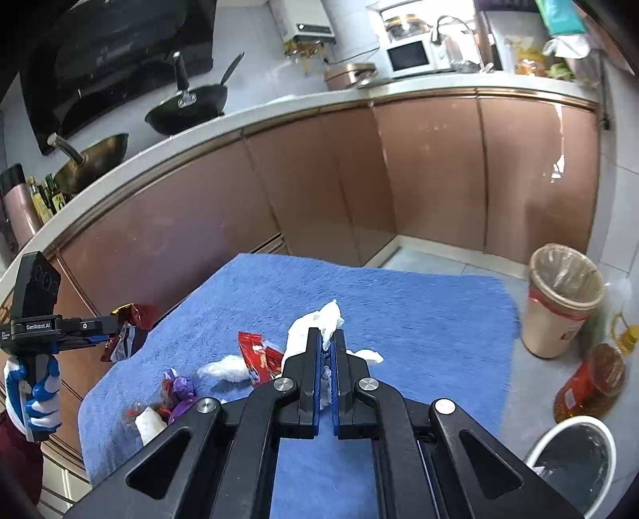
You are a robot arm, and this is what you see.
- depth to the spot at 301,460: 0.180 m
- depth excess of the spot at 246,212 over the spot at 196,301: 0.168 m
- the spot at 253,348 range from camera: 0.222 m
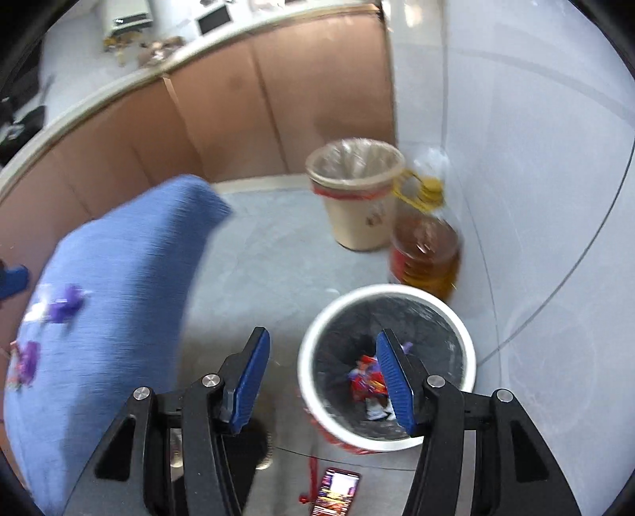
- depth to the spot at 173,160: 0.857 m
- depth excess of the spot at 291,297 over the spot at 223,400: 0.663 m
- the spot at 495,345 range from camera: 0.257 m
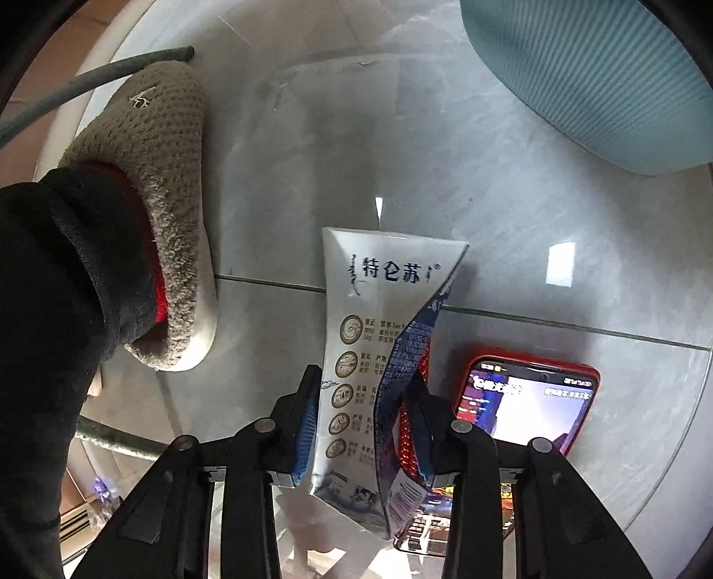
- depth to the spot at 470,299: 0.118 m
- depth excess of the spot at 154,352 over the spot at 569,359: 0.045 m
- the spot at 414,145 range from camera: 0.117 m
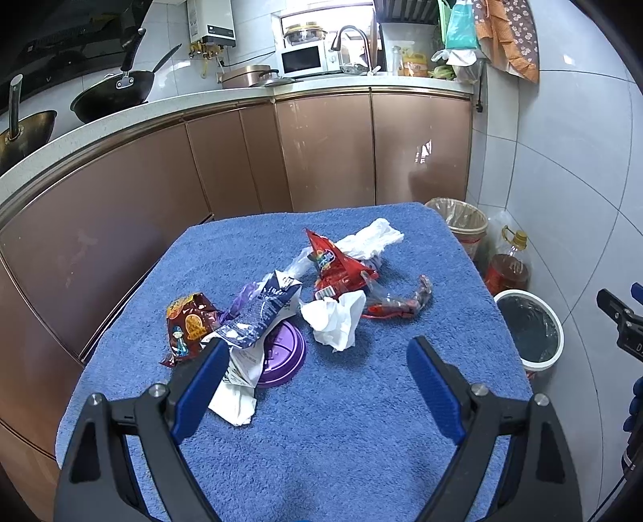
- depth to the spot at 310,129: 1.012 m
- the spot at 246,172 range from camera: 0.861 m
